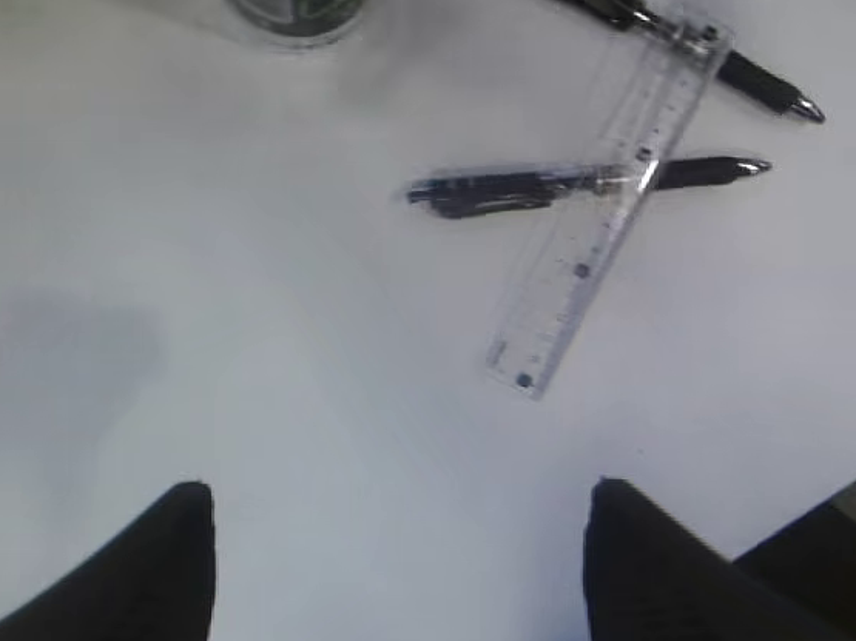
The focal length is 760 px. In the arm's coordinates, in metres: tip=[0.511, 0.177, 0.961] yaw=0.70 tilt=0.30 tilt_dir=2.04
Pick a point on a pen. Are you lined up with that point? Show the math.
Pen: at (762, 83)
Where the gripper would land: (361, 377)
Offset right in the image ~ 0.158 m
Offset up in the image ~ 0.119 m
Image right, in the arm's axes = (cos(yaw), sin(yaw)) = (cos(0.70), sin(0.70)) = (0.765, 0.644)
Image up, in the arm's axes = (-sin(yaw), cos(yaw)) = (-0.644, 0.765)
Move = offset right * image right + offset up * image up = 0.158 * (0.765, 0.644) + 0.119 * (-0.644, 0.765) = (0.044, 0.193) m
New position = tip + move = (0.511, 0.177) + (0.044, 0.193) = (0.555, 0.370) m
Distance to move = sqrt(0.044**2 + 0.193**2) = 0.198 m
Lined up (within 0.02 m)? 0.198 >= 0.02, so no
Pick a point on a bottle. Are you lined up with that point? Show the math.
Bottle: at (299, 20)
Where the gripper would land: (361, 377)
Offset right in the image ~ -0.024 m
Offset up in the image ~ 0.126 m
Image right, in the arm's axes = (cos(yaw), sin(yaw)) = (cos(0.70), sin(0.70)) = (0.765, 0.644)
Image up, in the arm's axes = (-sin(yaw), cos(yaw)) = (-0.644, 0.765)
Move = offset right * image right + offset up * image up = -0.024 * (0.765, 0.644) + 0.126 * (-0.644, 0.765) = (-0.100, 0.081) m
New position = tip + move = (0.511, 0.177) + (-0.100, 0.081) = (0.411, 0.258) m
Distance to move = sqrt((-0.100)**2 + 0.081**2) = 0.129 m
Lined up (within 0.02 m)? 0.129 >= 0.02, so no
